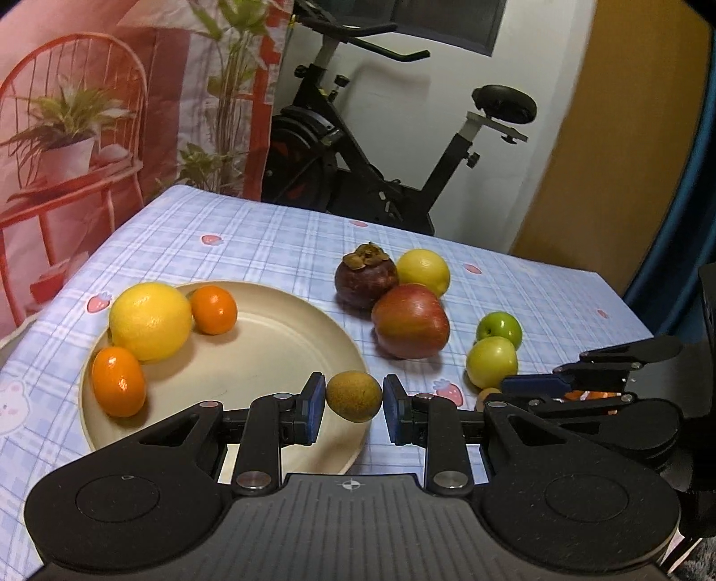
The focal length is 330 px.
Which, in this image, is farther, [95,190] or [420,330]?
[95,190]

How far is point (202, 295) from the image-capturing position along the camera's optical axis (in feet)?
0.760

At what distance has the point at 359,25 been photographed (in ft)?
3.746

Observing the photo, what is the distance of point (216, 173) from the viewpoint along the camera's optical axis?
93.1cm

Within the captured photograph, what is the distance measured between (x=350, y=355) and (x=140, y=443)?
17.8 cm

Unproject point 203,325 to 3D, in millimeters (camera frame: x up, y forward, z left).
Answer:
(-17, 229, 116)

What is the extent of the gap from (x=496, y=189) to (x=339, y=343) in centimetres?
123.5

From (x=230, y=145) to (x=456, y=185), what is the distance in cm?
88.4

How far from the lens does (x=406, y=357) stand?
0.871ft

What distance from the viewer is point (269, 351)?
0.808ft

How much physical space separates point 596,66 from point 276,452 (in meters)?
0.844

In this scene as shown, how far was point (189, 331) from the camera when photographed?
0.697 ft

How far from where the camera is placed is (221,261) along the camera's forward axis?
0.334 m

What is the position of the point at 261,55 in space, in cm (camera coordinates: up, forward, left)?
(78.6, 81.1, 31.0)

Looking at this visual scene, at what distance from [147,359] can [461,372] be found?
0.254 m

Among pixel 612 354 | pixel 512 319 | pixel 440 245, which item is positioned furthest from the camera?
pixel 440 245

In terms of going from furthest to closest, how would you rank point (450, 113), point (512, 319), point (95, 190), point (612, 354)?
point (450, 113) → point (95, 190) → point (512, 319) → point (612, 354)

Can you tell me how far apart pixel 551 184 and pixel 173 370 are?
2.485 ft

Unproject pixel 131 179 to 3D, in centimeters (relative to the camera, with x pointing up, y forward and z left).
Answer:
(31.5, 66.3, 58.0)

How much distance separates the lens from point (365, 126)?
129.7 cm

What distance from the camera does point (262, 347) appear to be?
9.77 inches

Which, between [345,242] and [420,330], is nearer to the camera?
[420,330]

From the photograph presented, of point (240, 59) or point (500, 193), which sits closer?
point (240, 59)
